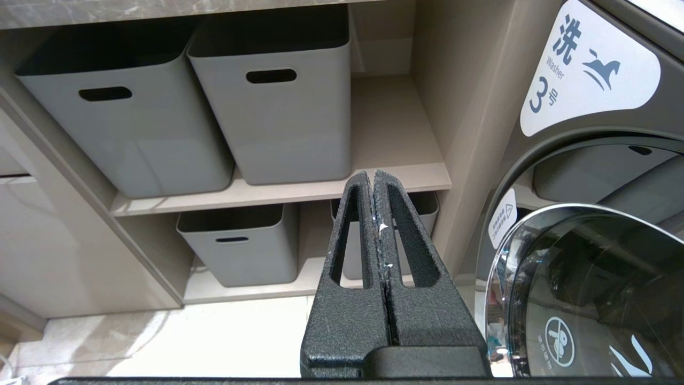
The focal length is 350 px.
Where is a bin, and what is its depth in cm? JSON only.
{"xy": [290, 150], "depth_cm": 66.0}
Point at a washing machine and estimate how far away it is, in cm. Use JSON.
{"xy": [580, 276], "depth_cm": 36.8}
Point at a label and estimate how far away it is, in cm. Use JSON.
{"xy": [597, 75], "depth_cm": 29.1}
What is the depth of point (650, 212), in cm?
27.3
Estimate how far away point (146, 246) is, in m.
0.837
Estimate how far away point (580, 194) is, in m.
0.348
